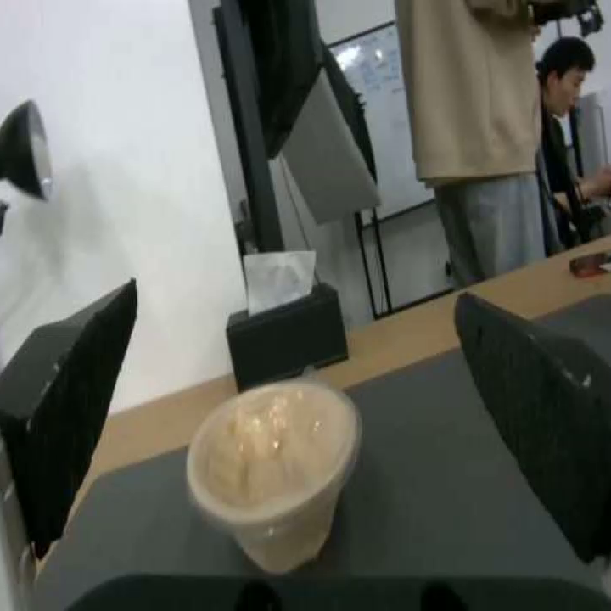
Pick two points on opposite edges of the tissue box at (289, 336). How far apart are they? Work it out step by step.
True size ≈ 19.4 cm
Opposite edges: (231, 356), (342, 318)
Apparent size = √((342 − 231)² + (356 − 318)²) = 117 px
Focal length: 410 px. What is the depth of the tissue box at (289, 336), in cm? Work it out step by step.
Depth = focal length × true size / apparent size = 410 × 19.4 / 117 = 68.0 cm
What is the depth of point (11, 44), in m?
0.81
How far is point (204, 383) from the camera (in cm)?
85.0
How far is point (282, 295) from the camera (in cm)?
74.3
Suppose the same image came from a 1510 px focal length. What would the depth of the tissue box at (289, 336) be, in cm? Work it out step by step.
Depth = focal length × true size / apparent size = 1510 × 19.4 / 117 = 250.4 cm
